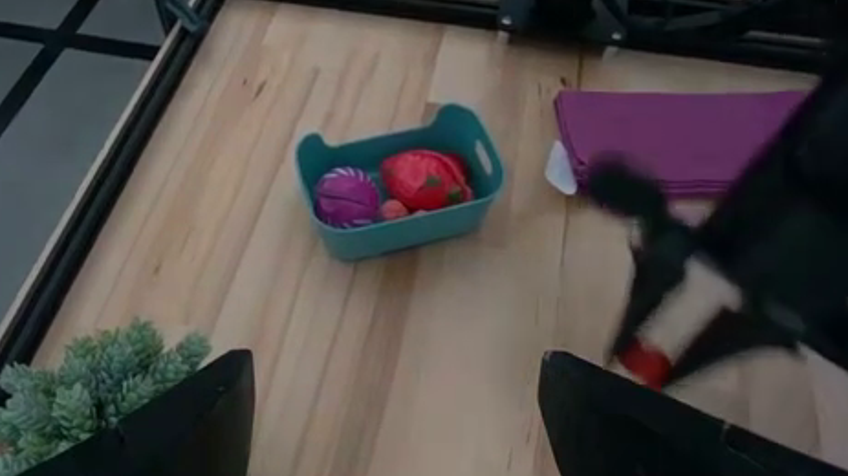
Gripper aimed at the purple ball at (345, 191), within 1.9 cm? No
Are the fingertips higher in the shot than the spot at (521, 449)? Yes.
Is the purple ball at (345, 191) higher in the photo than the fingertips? Yes.
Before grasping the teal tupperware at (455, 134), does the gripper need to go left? No
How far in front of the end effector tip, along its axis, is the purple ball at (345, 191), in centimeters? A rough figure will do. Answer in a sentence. In the gripper's forward direction, the gap from the tips to the purple ball at (345, 191) measures 36 cm.
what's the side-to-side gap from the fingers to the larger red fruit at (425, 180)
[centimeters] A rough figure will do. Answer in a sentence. The side offset from the fingertips to the larger red fruit at (425, 180) works out to 5 cm right.
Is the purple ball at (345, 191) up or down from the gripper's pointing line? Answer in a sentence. In gripper coordinates, the vertical direction toward the purple ball at (345, 191) is down.
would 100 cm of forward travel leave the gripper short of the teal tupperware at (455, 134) No
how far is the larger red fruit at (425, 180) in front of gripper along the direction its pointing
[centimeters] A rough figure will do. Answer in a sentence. The along-axis distance from the fingertips to the larger red fruit at (425, 180) works out to 37 cm.
